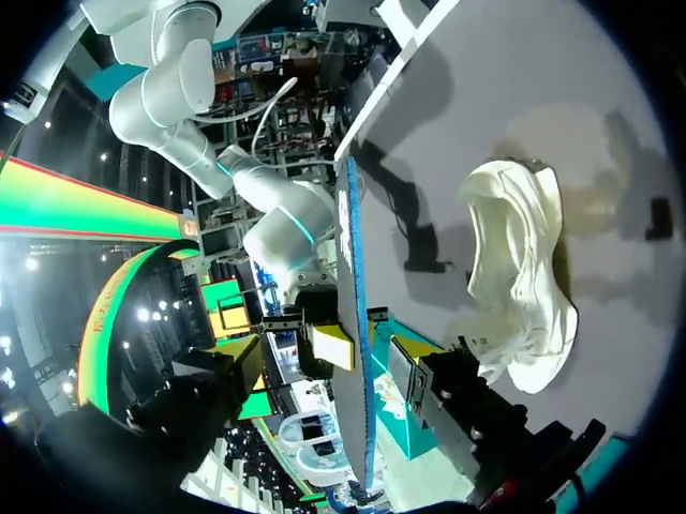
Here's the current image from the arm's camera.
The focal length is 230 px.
1. Pick the farther one: the insole at (x=352, y=321) or the point at (x=222, y=95).
the point at (x=222, y=95)
2. Checking: how far is the white shoe at (x=522, y=278) from my camera right now (cm)?
13.9 centimetres
3. What's the camera depth reading for the point at (x=527, y=302) (cm)?
14.1 centimetres
4. How far away does the point at (x=459, y=313) sit from the point where this was shot (cm)?
37.9 centimetres
